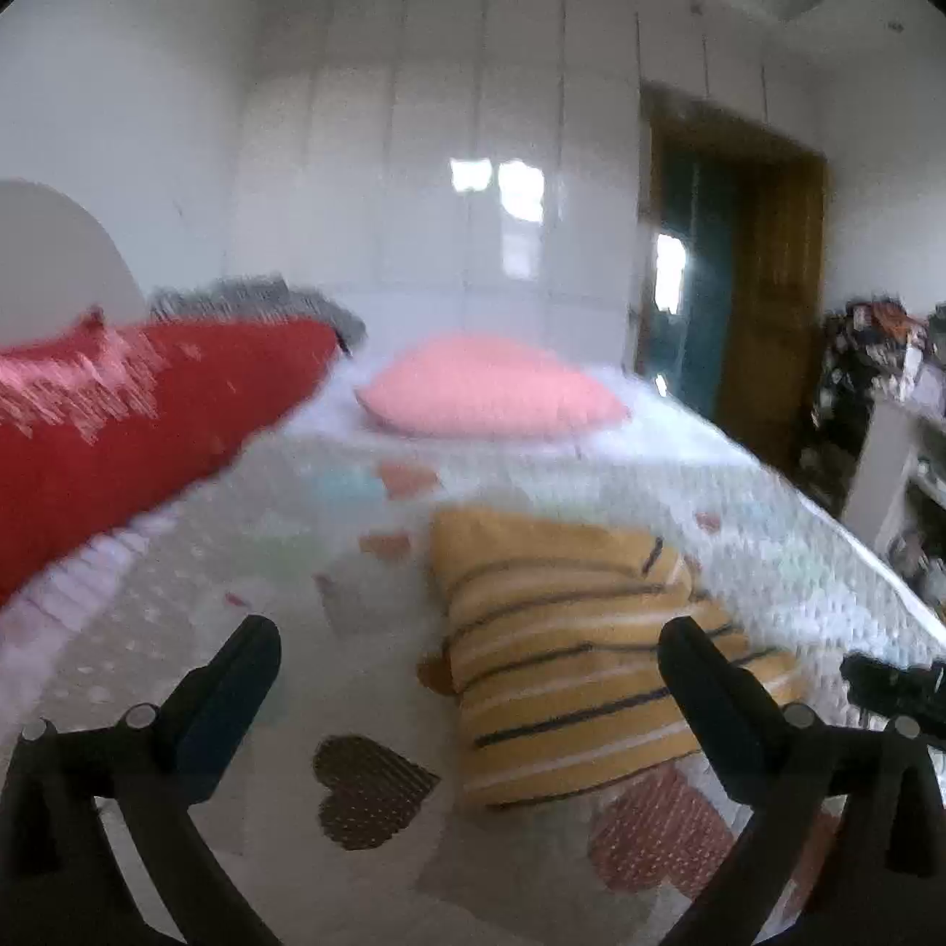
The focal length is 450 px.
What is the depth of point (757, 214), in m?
2.265
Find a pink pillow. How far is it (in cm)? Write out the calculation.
Position in the image: (457, 386)
Opposite edges: (365, 386), (602, 386)
Span in pixels = 602 - 365 = 237 px
True span ~ 36.1 cm
Depth = focal length * true span / span in pixels = 450 * 36.1 / 237 = 68.5 cm
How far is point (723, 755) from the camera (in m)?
0.064
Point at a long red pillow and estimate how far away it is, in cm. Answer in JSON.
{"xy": [174, 395], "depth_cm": 43.8}
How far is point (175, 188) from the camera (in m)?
1.282
